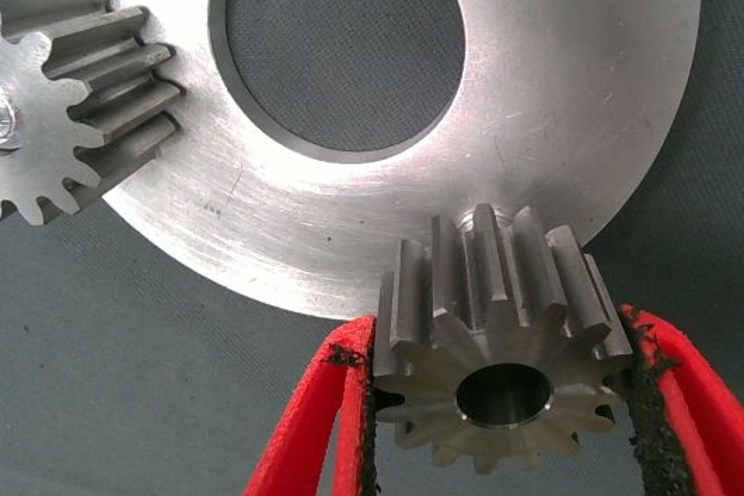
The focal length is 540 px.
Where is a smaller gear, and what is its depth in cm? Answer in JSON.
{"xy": [500, 377], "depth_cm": 9.1}
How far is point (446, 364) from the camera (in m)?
0.082
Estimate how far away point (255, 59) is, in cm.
11.3
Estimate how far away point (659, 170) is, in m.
0.121
